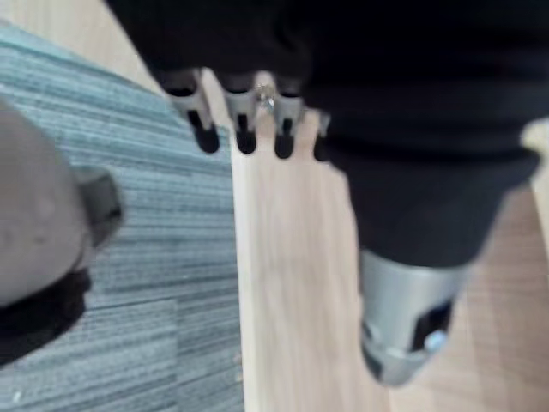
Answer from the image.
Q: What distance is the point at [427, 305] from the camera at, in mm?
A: 47
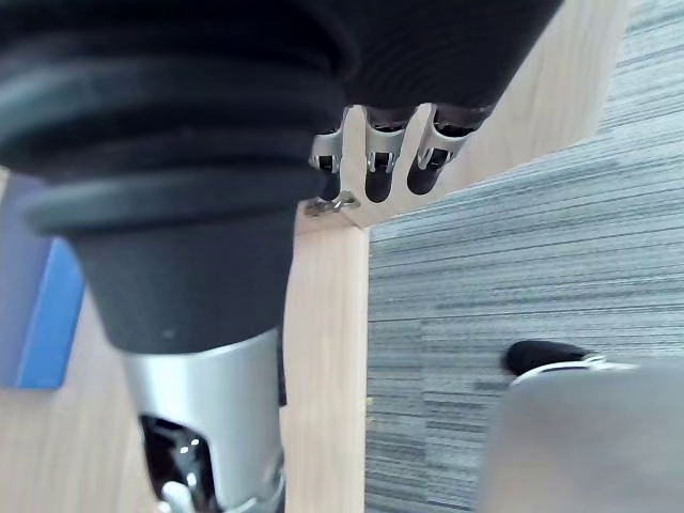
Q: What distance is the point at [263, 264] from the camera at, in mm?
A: 63
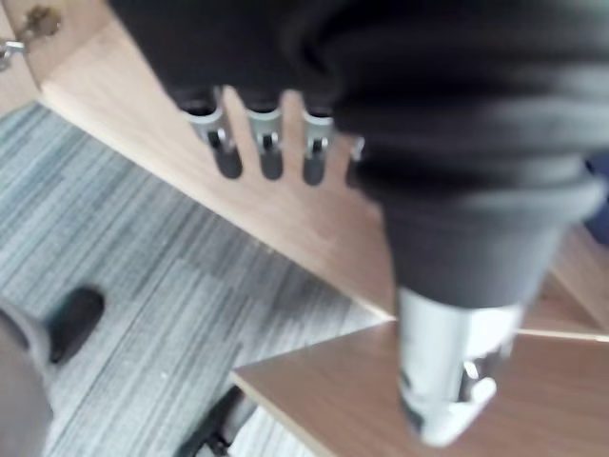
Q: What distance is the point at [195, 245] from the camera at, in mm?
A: 567
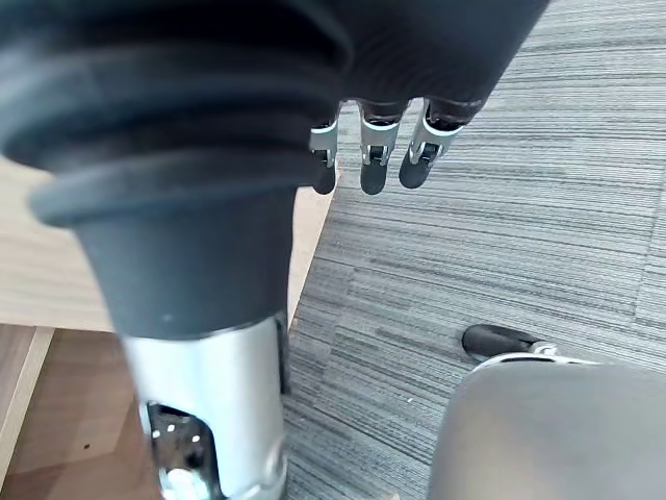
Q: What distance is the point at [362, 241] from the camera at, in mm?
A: 728
